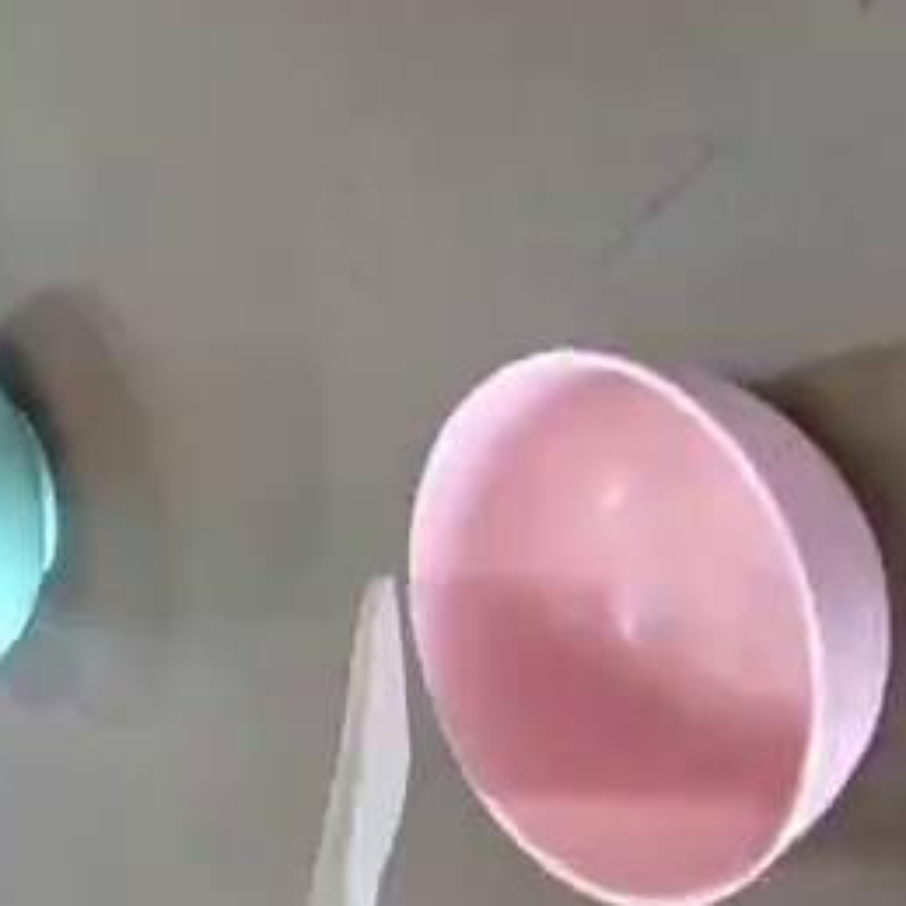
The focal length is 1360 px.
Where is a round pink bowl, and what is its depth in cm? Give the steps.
Location: (652, 585)
Opposite edges: (444, 423), (827, 806)
Span in the image = sqrt((827 - 444)^2 + (806 - 423)^2) = 542 px
True span: about 11.8 cm
Distance = focal length * true span / span in the image = 1360 * 11.8 / 542 = 29.6 cm
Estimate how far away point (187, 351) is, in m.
0.518
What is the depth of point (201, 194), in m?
0.486
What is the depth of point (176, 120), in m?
0.489
